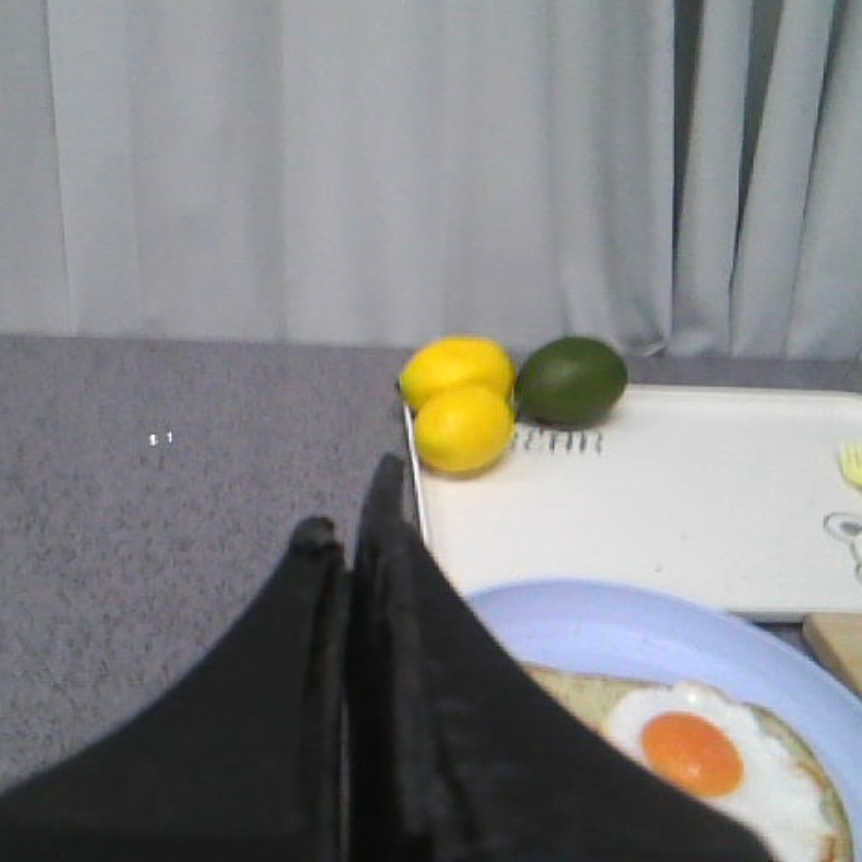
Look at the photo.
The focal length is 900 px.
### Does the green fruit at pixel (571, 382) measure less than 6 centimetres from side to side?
Nope

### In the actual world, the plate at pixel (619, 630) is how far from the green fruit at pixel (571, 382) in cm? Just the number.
22.5

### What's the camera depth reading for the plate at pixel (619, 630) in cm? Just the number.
45.3

